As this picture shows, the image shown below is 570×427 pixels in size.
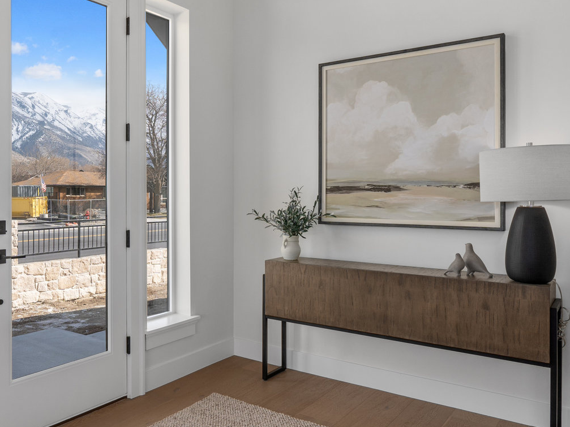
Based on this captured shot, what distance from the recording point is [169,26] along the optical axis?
3.48 m

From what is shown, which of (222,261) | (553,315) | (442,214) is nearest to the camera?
(553,315)

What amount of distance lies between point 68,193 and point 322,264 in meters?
1.49

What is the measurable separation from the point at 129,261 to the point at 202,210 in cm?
76

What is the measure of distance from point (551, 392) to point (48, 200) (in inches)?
98.6

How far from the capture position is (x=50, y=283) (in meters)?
2.60

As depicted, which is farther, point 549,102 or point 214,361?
point 214,361

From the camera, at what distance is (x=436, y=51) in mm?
3222

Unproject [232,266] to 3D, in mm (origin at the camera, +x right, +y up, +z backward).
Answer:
(-395, -375, -3970)

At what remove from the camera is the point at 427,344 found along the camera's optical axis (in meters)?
2.96

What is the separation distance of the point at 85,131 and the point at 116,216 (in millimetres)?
499

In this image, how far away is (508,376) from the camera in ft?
10.3

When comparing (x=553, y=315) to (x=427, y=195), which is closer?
(x=553, y=315)

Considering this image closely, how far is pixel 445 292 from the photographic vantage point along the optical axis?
9.59 feet

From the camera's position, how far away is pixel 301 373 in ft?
12.0

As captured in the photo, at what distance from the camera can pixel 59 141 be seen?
8.66 feet

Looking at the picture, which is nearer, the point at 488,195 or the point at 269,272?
the point at 488,195

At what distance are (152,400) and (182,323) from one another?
54 centimetres

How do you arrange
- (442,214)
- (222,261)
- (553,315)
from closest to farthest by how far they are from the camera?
(553,315)
(442,214)
(222,261)

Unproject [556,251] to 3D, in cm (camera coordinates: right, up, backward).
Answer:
(125, -18, -294)

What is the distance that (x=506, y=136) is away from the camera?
3095mm

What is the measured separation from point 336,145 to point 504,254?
108 centimetres

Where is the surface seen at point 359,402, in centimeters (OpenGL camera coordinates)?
(38, -105, -324)
